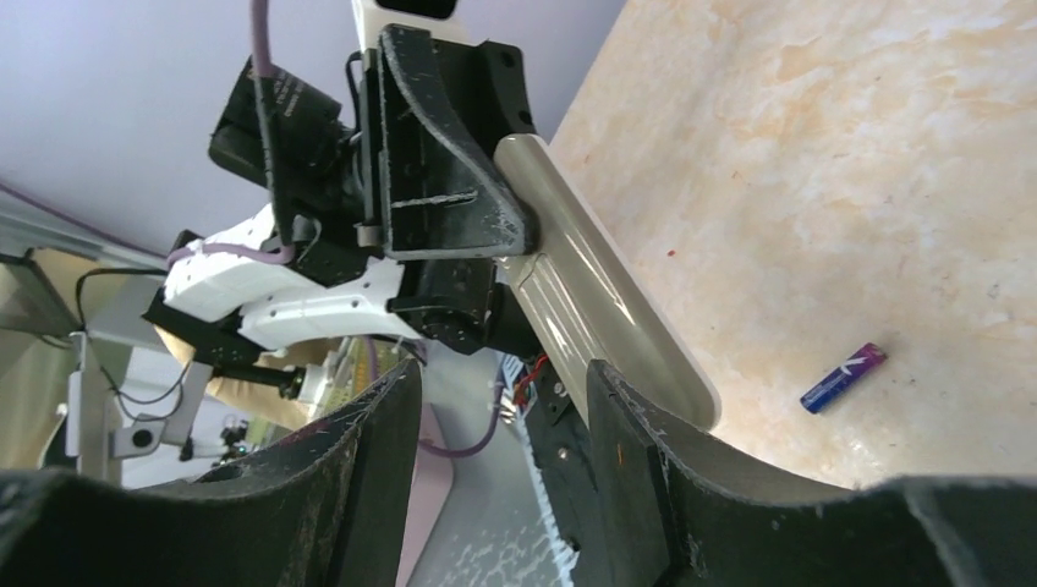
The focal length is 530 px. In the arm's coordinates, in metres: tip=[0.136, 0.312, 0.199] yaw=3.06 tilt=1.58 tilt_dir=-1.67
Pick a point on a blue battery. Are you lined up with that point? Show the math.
Blue battery: pixel (866, 360)
Where the gripper would land if it went straight down: (883, 496)
Gap right in the picture ~ 0.023 m, after correcting for the viewing angle (in raw pixels, the point is left of the landing spot)
Gap up in the picture ~ 0.052 m
Picture right, in the arm's axes = (cos(yaw), sin(yaw)) = (cos(3.06), sin(3.06)) = (-0.997, 0.082)
Picture up, in the arm's axes = (-sin(yaw), cos(yaw)) = (-0.082, -0.997)
Move = gap right * picture right + gap up * picture up = 0.023 * (-0.997, 0.082) + 0.052 * (-0.082, -0.997) = (-0.027, -0.050) m
Target = tip + move = (0.136, 0.312) + (-0.027, -0.050) = (0.109, 0.262) m
Length of the move = sqrt((-0.027)**2 + (-0.050)**2) = 0.057 m
Lined up (within 0.02 m)? 0.057 >= 0.02, so no
